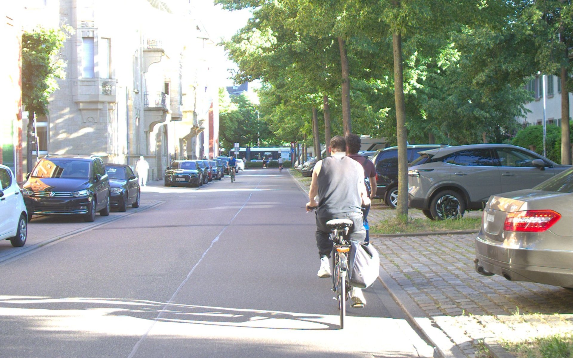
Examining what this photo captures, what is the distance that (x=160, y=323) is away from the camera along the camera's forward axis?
9.43 meters

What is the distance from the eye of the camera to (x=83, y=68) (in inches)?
1964

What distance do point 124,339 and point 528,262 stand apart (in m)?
3.62

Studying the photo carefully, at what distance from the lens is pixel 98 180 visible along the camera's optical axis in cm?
2527

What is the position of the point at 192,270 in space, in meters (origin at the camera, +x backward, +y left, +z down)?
(-13.48, 1.22, 1.25)

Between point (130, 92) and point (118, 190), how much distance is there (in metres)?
26.7

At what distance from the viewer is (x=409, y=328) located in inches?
359

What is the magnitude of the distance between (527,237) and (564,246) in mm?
371

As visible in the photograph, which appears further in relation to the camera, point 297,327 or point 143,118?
point 143,118

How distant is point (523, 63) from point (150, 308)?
2015 cm

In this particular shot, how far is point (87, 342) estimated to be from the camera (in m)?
8.58

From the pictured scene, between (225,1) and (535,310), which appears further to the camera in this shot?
(225,1)

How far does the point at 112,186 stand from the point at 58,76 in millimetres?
14969

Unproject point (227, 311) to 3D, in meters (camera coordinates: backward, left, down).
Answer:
(-9.99, 0.56, 1.33)

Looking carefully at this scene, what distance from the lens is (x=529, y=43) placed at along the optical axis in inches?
1136

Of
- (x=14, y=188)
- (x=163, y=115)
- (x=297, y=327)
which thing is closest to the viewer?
(x=297, y=327)

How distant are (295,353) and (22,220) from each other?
1046 cm

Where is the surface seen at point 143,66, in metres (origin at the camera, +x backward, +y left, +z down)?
(-58.28, 8.07, -6.17)

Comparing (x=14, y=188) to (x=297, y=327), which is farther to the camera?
(x=14, y=188)

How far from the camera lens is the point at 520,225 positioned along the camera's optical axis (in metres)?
9.33

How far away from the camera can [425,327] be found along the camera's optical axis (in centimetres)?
924

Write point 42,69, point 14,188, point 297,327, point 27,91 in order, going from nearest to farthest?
1. point 297,327
2. point 14,188
3. point 27,91
4. point 42,69

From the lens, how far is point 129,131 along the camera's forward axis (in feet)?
178
